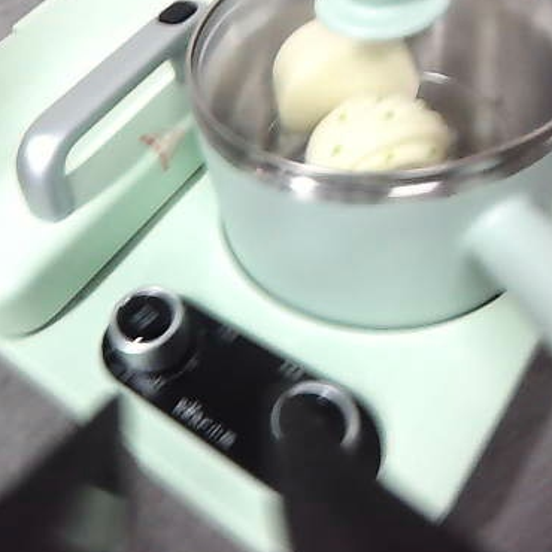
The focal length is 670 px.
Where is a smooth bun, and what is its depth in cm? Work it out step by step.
Position in the image: (342, 72)
Edges: (273, 88), (402, 43)
Apparent size = √((402 - 273)² + (88 - 43)²) = 137 px
Real size ≈ 5.9 cm
Distance from the camera = focal length · real size / apparent size = 670 · 5.9 / 137 = 28.9 cm
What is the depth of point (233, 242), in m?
0.311
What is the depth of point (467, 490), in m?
0.294
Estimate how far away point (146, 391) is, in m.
0.289
